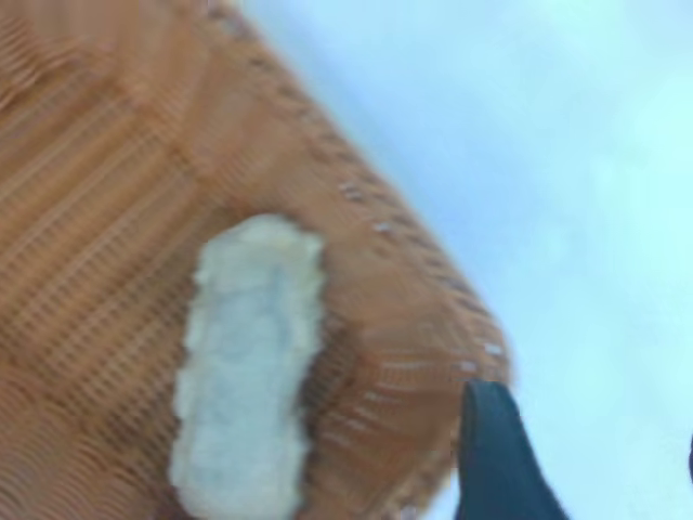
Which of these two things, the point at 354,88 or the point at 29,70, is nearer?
the point at 29,70

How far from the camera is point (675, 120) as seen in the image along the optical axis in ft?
1.51

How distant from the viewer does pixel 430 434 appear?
0.30m

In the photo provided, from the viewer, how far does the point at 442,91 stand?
402 millimetres

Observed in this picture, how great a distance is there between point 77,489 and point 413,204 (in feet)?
0.76

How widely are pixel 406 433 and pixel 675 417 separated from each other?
24.2 cm

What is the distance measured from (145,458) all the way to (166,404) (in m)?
0.03

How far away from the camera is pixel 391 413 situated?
12.84 inches

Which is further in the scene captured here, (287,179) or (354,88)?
(354,88)

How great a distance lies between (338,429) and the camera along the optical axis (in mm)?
342

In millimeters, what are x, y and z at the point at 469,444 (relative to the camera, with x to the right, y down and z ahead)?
(20, 28, 105)

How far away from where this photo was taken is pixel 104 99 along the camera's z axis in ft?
1.10

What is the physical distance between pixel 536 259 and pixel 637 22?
0.600 feet

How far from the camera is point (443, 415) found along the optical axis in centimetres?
30.2

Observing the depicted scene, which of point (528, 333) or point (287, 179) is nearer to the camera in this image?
point (287, 179)

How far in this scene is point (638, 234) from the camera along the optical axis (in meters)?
0.45

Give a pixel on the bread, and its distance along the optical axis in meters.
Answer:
(250, 359), 0.304 meters

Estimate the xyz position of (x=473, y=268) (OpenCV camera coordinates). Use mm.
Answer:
(82, 2, 405)
